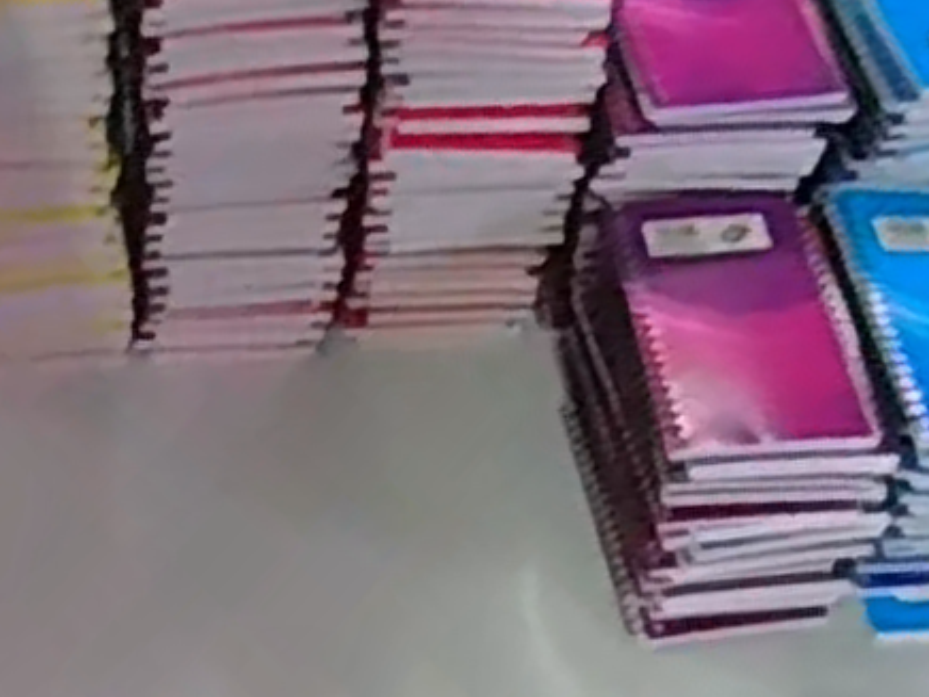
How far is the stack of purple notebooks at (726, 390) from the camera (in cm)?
68.9
